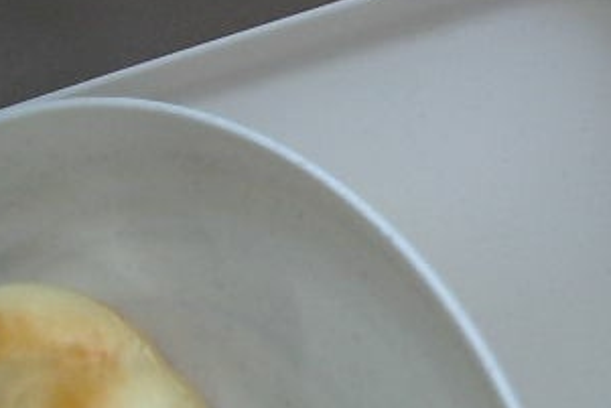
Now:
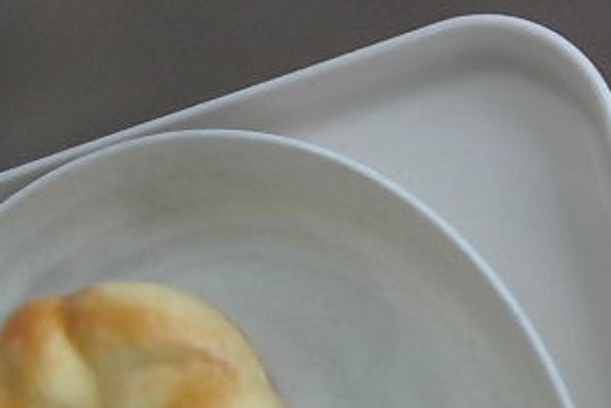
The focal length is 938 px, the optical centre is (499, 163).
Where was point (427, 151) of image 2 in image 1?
[518, 63]
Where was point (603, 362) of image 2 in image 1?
out of view
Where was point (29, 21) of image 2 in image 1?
out of view
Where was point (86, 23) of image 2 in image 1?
out of view
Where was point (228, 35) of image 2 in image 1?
out of view
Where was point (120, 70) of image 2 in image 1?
out of view
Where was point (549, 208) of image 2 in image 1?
out of view
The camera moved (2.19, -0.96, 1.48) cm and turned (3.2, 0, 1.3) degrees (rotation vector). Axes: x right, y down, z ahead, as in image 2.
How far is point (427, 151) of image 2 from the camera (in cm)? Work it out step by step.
Match in image 1: (518, 63)
Lens distortion: small
Without the rotation = (518, 63) rotated by (-3.2, 0, -1.3) degrees = (516, 115)
Disparity in x = 516 − 427 = 89 px
Pixels from centre = 516 − 499 = 17 px
Depth = (focal length × move right − pixels from centre × move ahead) / disparity = (938 × 2.19 − 17 × 1.48) / 89 = (2054.22 − 25.16) / 89 = 2029.06 / 89 = 22.8 cm
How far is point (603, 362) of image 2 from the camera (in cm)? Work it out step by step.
Match in image 1: out of view, so can't triangulate
Depth ≈ 20.5 cm
